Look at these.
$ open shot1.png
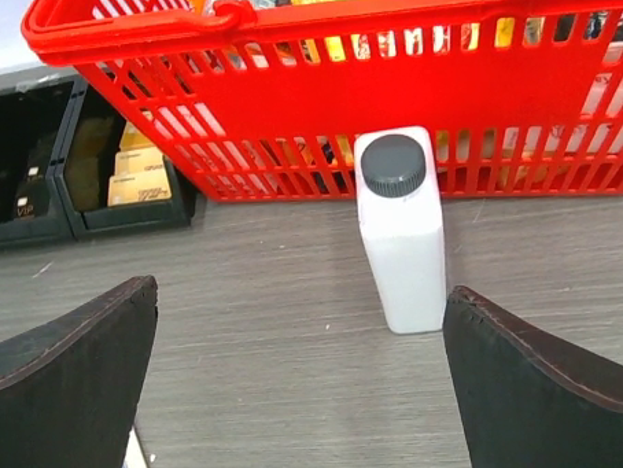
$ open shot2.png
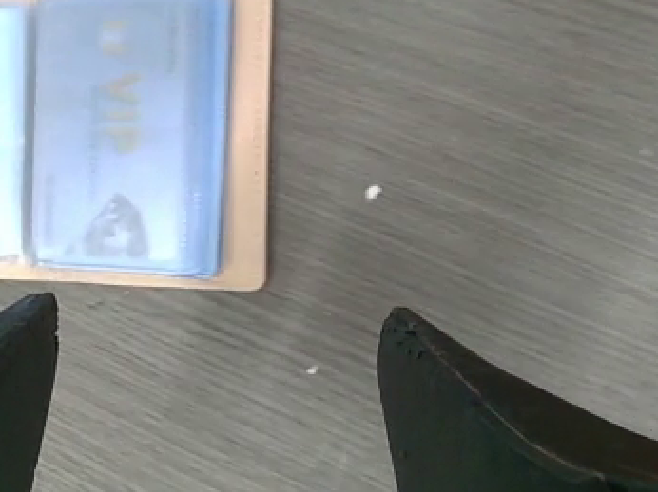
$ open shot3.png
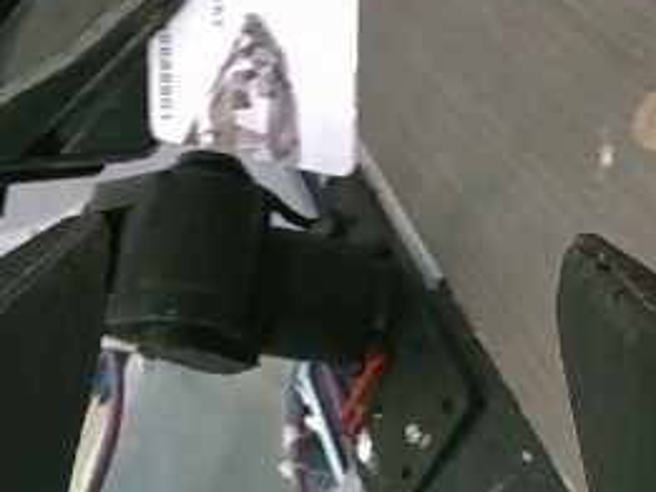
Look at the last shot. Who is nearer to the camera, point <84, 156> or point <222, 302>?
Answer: Point <84, 156> is closer to the camera.
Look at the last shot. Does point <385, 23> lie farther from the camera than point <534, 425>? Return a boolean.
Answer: true
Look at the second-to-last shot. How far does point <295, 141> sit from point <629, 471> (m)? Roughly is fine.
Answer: It comes to 0.19 m.
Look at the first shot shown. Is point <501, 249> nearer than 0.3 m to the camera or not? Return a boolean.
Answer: false
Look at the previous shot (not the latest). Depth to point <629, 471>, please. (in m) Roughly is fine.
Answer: Somewhere near 0.07 m.
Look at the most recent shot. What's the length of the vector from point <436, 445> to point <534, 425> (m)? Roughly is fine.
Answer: Approximately 0.06 m.
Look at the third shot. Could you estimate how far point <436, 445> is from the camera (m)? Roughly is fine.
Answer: Around 0.43 m.
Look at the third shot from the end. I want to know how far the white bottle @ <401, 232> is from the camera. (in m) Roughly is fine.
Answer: Somewhere near 0.29 m.
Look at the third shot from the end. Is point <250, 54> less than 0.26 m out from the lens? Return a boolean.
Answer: false
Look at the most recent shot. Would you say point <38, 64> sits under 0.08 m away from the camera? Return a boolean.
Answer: false
